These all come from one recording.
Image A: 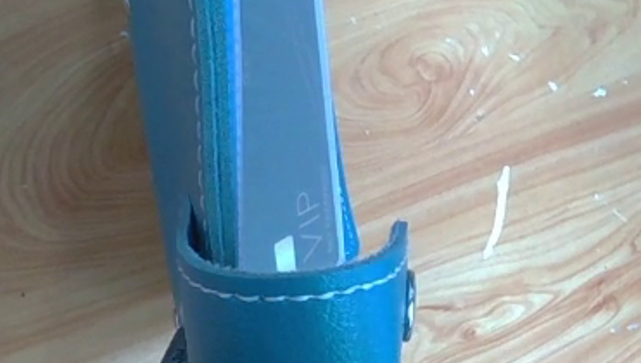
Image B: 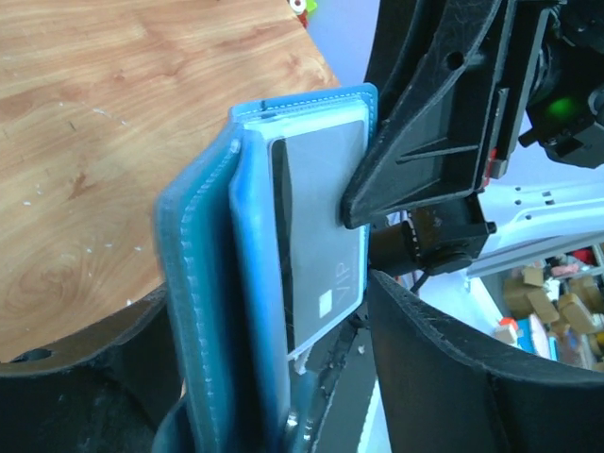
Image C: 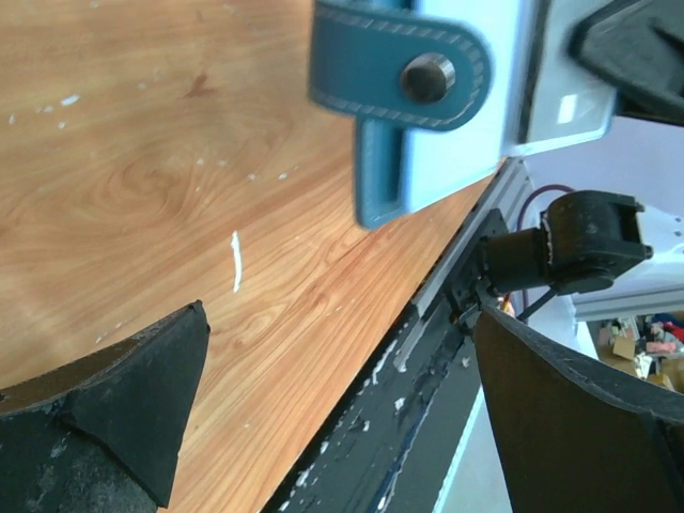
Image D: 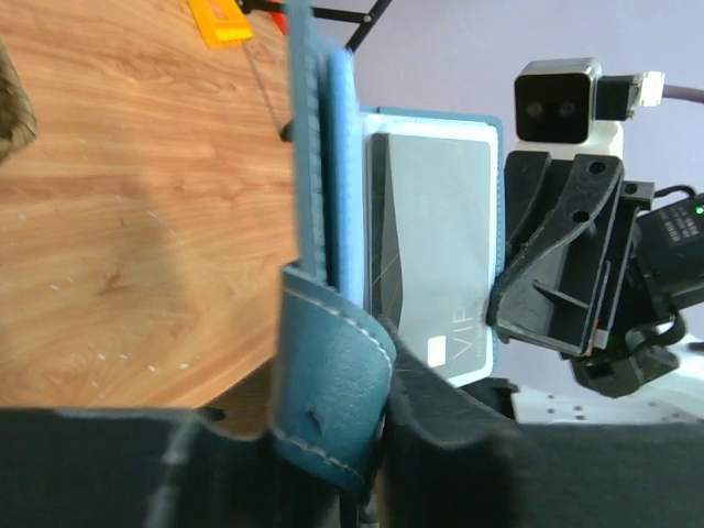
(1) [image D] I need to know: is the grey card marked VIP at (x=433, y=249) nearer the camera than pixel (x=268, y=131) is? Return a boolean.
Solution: true
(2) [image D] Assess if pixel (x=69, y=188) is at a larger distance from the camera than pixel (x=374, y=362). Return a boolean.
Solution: true
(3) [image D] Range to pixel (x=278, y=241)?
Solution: 481 mm
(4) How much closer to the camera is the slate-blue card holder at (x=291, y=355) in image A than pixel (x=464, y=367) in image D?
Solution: 95 mm
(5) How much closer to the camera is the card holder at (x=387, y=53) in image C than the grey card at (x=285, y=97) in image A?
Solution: 103 mm
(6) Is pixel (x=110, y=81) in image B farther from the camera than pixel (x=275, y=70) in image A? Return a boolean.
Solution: true
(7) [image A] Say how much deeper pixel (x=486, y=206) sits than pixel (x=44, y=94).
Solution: 82 mm
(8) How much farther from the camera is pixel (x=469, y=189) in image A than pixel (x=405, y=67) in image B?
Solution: 80 mm
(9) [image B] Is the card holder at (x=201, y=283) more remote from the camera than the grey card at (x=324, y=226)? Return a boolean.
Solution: false
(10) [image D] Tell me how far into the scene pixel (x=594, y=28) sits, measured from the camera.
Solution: 648 mm
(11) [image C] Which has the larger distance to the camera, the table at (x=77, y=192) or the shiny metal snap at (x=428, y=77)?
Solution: the table
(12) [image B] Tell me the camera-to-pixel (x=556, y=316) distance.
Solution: 3747 mm
